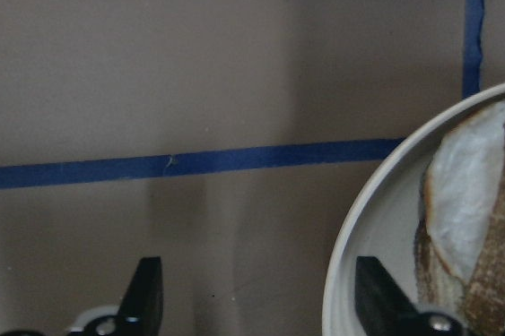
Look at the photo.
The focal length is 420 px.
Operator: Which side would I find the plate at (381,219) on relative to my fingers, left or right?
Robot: right
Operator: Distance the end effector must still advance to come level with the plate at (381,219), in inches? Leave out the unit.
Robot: 1.1
